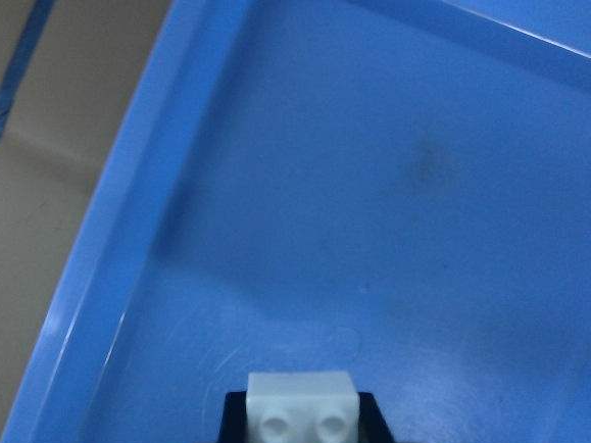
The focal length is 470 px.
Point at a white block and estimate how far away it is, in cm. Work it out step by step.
Pixel: (301, 413)
Opposite edges: (248, 430), (356, 430)
Size in the image = 356 - 248 = 108 px
Real size ~ 3.1 cm
Depth = focal length * real size / size in the image = 470 * 3.1 / 108 = 13.5 cm
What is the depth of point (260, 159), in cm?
24.0
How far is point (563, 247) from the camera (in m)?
0.23
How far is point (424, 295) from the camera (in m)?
0.23
